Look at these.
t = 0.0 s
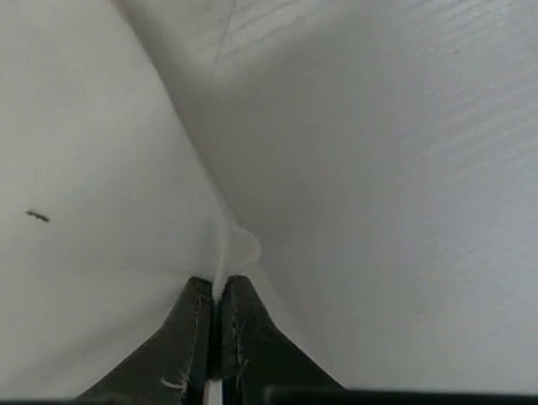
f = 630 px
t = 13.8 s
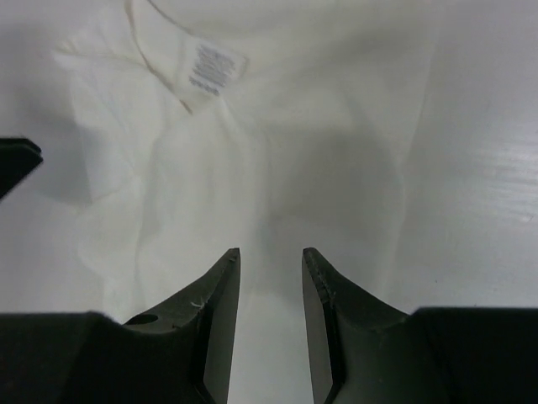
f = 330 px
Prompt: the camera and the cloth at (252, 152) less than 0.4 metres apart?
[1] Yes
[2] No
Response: 1

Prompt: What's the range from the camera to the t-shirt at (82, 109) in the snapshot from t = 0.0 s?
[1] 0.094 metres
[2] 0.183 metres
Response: 2

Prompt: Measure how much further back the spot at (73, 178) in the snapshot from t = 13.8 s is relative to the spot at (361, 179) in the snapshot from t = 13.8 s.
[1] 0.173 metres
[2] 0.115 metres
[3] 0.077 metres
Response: 2

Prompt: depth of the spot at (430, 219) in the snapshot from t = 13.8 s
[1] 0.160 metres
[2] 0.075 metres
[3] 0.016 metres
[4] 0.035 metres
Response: 1

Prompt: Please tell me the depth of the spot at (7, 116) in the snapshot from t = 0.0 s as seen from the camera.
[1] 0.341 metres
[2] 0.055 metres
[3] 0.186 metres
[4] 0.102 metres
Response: 3

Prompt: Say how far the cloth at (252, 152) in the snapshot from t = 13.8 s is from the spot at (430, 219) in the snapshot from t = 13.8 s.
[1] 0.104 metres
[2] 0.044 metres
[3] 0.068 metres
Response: 1

